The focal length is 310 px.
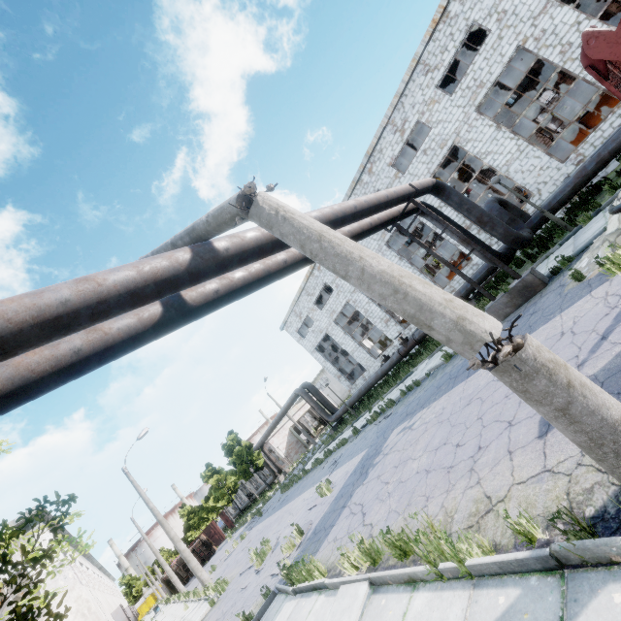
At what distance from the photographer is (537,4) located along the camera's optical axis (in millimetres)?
13633

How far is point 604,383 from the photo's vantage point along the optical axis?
3795mm

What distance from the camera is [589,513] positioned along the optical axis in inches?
106

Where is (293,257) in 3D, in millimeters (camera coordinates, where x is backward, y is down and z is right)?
(-7020, -1196, -384)

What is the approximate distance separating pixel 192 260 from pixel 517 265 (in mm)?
15358

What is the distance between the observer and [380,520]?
609 cm

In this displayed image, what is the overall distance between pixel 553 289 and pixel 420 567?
25.0 feet

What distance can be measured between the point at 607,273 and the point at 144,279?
811cm

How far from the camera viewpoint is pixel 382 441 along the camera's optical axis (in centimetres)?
1102

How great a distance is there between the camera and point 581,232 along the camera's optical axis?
10.3 meters

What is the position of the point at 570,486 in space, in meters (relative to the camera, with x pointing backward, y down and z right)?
(-3.07, 1.74, 2.56)

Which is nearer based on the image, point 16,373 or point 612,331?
point 16,373

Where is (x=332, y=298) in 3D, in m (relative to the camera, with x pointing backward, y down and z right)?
(-27.47, -1.07, 1.93)

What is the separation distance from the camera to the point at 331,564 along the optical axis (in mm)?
6465

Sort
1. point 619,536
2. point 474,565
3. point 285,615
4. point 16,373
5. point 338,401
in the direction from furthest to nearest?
1. point 338,401
2. point 285,615
3. point 16,373
4. point 474,565
5. point 619,536

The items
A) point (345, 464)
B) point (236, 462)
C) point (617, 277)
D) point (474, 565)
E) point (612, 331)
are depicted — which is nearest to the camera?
point (474, 565)

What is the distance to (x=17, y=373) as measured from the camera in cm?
357

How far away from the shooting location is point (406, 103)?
59.5ft

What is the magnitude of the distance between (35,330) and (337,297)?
24.5m

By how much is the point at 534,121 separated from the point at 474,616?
38.8 metres

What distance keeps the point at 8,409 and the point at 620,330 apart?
25.9 feet

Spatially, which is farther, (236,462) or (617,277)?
(236,462)

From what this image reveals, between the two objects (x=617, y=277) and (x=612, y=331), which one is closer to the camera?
(x=612, y=331)
